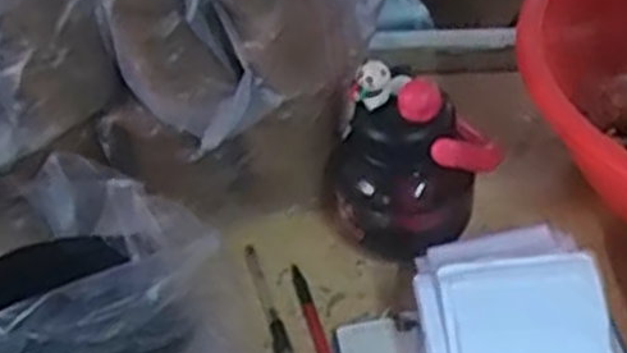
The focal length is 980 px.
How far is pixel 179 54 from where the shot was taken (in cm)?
75.6

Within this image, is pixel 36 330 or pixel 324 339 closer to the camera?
pixel 36 330

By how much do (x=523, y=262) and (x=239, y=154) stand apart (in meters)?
0.245

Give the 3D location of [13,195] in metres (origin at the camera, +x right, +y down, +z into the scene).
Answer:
(-0.248, 0.015, 0.807)

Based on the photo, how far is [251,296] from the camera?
778 mm

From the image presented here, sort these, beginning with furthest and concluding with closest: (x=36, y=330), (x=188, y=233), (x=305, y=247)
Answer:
(x=305, y=247) > (x=188, y=233) > (x=36, y=330)

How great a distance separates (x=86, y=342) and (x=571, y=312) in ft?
1.084

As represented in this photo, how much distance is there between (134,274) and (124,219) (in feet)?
0.252

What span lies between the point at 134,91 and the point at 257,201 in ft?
0.494

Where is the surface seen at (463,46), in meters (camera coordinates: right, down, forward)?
(0.165, -0.143, 1.072)

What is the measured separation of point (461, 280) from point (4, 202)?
382mm

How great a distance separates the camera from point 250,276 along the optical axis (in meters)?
0.793

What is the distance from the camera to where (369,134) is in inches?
29.26

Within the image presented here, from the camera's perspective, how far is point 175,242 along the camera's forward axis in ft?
2.346

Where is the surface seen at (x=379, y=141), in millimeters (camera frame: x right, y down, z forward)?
(50, -27, 745)

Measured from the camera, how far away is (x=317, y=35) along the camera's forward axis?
2.439 feet

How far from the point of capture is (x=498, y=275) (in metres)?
0.692

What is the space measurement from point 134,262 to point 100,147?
0.176m

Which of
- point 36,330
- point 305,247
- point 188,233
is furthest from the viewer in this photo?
point 305,247

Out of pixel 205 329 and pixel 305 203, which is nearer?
pixel 205 329

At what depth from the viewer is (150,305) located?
653 millimetres

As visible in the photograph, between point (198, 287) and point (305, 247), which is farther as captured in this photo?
point (305, 247)

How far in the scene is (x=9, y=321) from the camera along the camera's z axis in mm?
612
